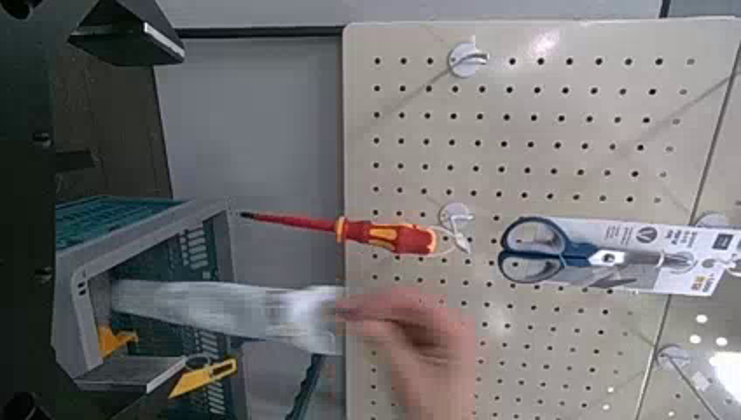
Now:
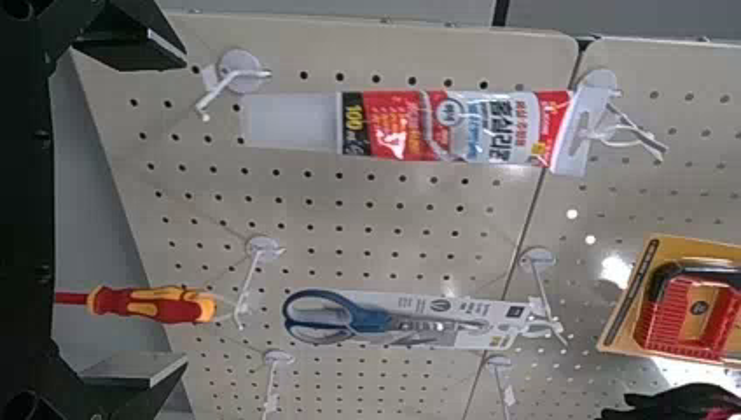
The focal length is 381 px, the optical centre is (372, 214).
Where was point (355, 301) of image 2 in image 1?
[565, 231]
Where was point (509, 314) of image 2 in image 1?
[716, 244]
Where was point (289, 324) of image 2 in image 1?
[503, 256]
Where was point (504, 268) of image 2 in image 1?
hidden
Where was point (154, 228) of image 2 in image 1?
[364, 197]
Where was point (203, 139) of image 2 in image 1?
[424, 115]
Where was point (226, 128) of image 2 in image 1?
[444, 106]
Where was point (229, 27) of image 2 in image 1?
[462, 28]
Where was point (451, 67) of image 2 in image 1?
[632, 49]
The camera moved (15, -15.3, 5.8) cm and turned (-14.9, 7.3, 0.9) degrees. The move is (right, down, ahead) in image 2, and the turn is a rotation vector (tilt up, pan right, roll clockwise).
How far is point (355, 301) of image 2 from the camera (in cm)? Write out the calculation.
Match in image 1: (565, 231)
Lens distortion: small
With the camera's turn undone = (565, 231) rotated by (14.9, -7.3, -0.9) degrees = (510, 130)
Parallax in y = 130 − 301 = -171 px
Pixels from centre = 130 − 214 = -84 px
Depth = (focal length × move down − pixels from centre × move ahead) ÷ parallax = (381 × (-15.3) − (-84) × 5.8) ÷ (-171) = (-5829.3 − (-487.2)) ÷ (-171) = -5342.1 ÷ (-171) = 31.2 cm
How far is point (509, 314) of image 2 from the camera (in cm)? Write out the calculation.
Match in image 1: (716, 244)
Lens distortion: small
With the camera's turn undone = (716, 244) rotated by (14.9, -7.3, -0.9) degrees = (640, 141)
Parallax in y = 141 − 314 = -173 px
Pixels from centre = 141 − 214 = -73 px
Depth = (focal length × move down − pixels from centre × move ahead) ÷ parallax = (381 × (-15.3) − (-73) × 5.8) ÷ (-173) = (-5829.3 − (-423.4)) ÷ (-173) = -5405.9 ÷ (-173) = 31.2 cm
